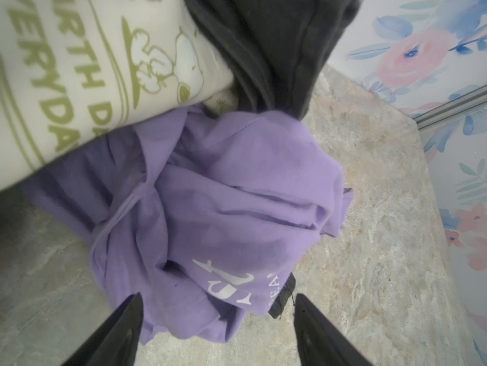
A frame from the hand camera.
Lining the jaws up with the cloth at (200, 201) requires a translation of 1 centimetre left and 2 centimetres up.
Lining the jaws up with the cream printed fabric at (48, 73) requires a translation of 5 centimetres left and 9 centimetres up.
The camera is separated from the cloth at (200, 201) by 13 centimetres.
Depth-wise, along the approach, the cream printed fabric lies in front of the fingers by 1 centimetre.
